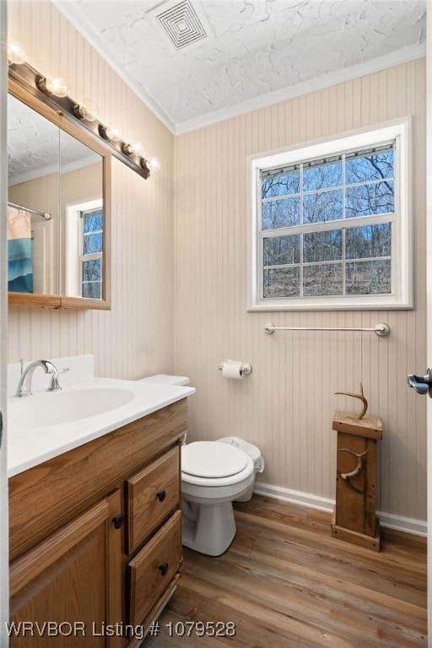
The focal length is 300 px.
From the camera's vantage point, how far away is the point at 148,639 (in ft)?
3.52

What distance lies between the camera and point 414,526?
5.29ft

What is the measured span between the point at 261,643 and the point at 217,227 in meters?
2.08

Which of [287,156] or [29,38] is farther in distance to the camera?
[287,156]

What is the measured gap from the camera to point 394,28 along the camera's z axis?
1.48m

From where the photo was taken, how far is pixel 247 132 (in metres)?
1.99

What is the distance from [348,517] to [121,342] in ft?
5.09

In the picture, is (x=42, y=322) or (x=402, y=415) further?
(x=402, y=415)

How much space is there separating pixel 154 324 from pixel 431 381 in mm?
1612

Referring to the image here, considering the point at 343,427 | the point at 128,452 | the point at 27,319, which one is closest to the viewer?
the point at 128,452

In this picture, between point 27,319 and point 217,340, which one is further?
point 217,340

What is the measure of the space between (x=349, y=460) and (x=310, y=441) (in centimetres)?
29

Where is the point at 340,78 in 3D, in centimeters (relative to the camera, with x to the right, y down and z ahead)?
(72, -142, 173)

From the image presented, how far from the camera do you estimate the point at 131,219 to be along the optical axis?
1.81 m

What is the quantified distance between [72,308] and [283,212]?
147 cm

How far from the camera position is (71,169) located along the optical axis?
1.35 metres

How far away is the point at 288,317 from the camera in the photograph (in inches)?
74.6

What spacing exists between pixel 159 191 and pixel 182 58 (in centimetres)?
72

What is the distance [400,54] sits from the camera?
62.8 inches

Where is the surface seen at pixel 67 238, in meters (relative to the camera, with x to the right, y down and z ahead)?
(-0.66, -0.38, 1.34)

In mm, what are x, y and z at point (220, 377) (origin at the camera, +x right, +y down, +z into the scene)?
(32, 371, 2082)

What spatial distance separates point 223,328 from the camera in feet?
6.79

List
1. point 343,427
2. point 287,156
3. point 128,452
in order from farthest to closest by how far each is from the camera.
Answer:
1. point 287,156
2. point 343,427
3. point 128,452
